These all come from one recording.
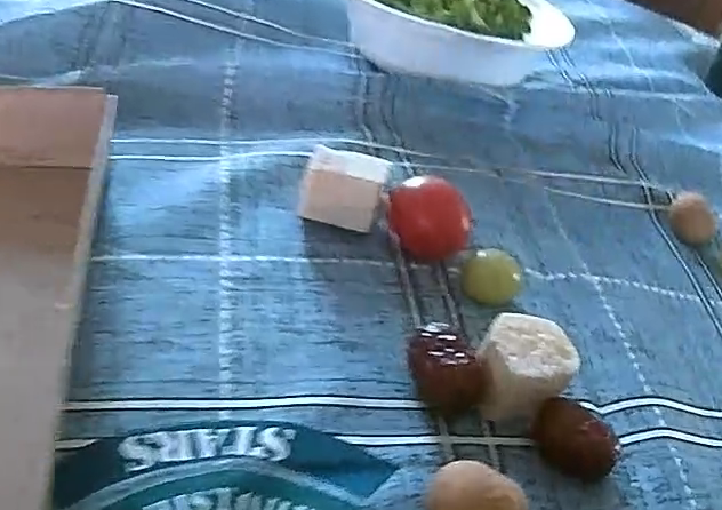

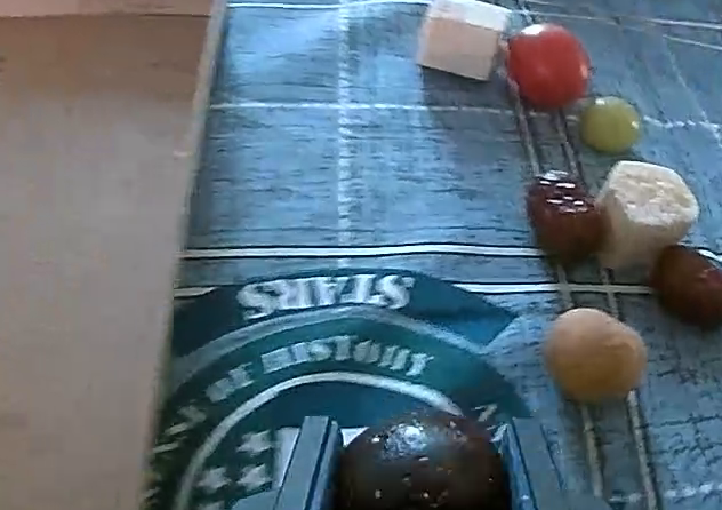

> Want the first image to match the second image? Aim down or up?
Down
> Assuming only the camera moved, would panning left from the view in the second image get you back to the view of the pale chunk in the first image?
No
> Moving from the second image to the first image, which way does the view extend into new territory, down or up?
Up
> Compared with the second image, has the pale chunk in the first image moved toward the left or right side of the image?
Left
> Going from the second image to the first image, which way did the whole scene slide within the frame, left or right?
Left
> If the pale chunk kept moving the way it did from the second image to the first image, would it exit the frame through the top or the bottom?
The bottom
